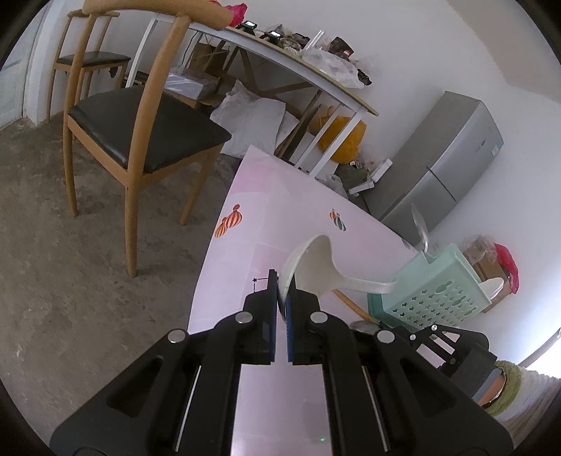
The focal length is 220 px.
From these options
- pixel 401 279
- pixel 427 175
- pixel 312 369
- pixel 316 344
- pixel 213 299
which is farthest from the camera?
pixel 427 175

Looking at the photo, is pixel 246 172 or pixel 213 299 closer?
pixel 213 299

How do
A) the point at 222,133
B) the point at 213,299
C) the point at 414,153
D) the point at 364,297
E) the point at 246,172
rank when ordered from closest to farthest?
the point at 213,299, the point at 364,297, the point at 246,172, the point at 222,133, the point at 414,153

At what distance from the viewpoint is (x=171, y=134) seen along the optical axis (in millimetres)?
394

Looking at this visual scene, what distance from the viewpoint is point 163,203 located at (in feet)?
2.54

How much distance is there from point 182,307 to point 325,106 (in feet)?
5.80

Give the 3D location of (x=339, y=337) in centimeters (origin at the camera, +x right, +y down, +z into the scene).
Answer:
(2.0, 3.8, 6.4)

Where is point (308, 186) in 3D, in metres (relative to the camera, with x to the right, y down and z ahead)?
(0.053, -0.073, 0.419)

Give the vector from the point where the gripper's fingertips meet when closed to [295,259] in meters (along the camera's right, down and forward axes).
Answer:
(0.008, -0.016, -0.017)

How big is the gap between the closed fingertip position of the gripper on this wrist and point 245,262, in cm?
9.8

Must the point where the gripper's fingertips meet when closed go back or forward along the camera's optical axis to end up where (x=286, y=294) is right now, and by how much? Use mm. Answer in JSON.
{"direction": "back", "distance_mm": 36}

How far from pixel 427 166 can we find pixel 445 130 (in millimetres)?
412

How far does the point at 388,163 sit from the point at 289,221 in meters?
1.96

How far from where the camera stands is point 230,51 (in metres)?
1.40

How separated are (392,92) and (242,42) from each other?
1637mm

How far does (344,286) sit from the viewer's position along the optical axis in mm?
157

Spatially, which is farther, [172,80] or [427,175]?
[427,175]

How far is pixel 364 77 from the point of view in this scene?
1.43 meters

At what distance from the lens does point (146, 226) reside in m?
0.66

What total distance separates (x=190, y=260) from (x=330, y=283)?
0.64 metres

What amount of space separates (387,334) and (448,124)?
2.13 meters

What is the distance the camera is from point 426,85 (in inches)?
57.42

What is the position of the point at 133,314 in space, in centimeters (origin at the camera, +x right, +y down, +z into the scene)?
(-40.8, 25.0, 45.2)

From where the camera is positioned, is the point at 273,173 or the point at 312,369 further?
the point at 273,173

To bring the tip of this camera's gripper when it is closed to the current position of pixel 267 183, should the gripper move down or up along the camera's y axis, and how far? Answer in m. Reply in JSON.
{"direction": "up", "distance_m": 0.098}

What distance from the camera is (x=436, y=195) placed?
1.57m

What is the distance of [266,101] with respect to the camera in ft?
3.91
